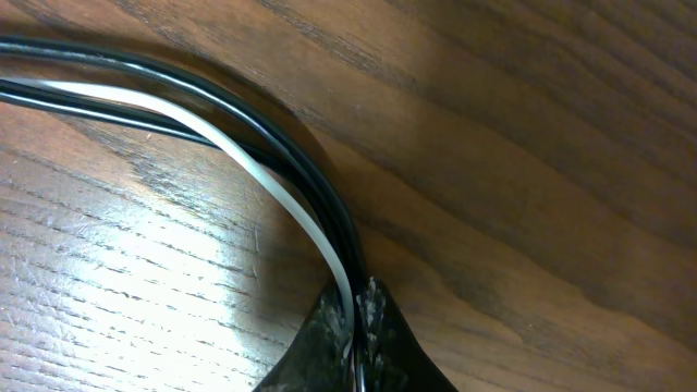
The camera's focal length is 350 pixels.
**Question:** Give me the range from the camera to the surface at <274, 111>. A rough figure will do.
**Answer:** 9 cm

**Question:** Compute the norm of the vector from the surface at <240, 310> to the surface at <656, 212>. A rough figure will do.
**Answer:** 12 cm

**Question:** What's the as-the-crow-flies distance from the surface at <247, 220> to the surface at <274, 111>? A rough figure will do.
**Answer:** 3 cm

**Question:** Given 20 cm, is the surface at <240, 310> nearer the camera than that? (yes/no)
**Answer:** yes

